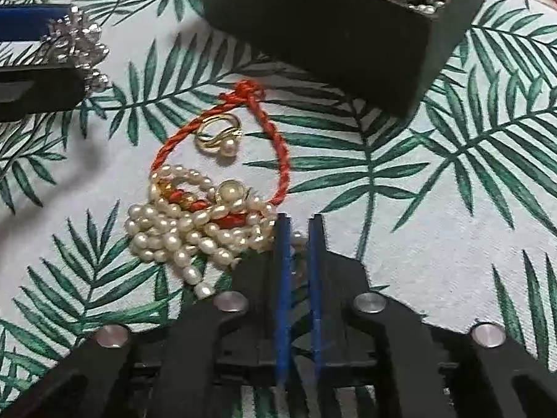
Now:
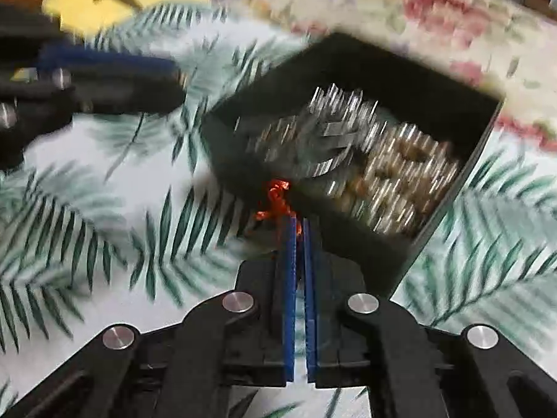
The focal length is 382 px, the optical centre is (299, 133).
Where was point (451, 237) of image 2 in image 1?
[468, 64]
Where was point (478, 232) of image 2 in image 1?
[495, 63]
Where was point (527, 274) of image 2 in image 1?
[555, 105]
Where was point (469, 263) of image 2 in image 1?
[492, 89]
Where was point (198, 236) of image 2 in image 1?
[187, 74]
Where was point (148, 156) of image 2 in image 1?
[131, 15]
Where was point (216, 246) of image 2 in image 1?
[208, 80]
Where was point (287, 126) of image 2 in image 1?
out of view
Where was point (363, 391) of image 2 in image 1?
[398, 223]
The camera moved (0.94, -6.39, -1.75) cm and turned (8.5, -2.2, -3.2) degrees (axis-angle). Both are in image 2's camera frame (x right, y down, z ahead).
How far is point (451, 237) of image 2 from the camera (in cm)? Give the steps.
Same point in image 1: (468, 64)
Lens distortion: too large to triangulate
Depth ≈ 20.3 cm
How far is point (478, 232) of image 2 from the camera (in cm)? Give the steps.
Same point in image 1: (495, 63)
Lens distortion: too large to triangulate
Depth ≈ 20.3 cm
